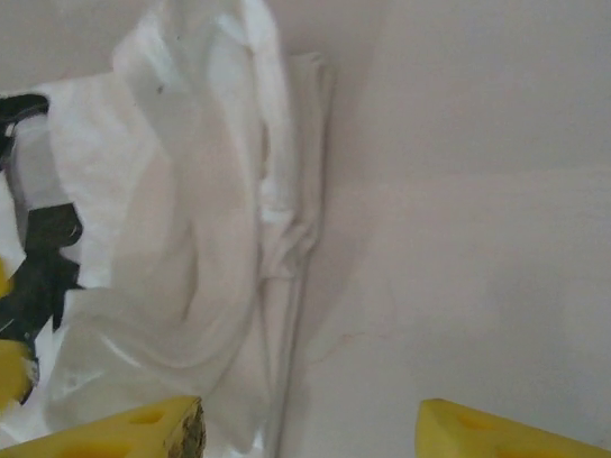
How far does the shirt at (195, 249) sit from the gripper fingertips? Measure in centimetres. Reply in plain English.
The fingertips are 14.7 cm from the shirt at (195, 249).

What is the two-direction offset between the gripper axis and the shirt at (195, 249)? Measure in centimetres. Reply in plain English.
Aligning the claw with the shirt at (195, 249) in the gripper frame takes 5.8 cm to the left and 2.3 cm down.

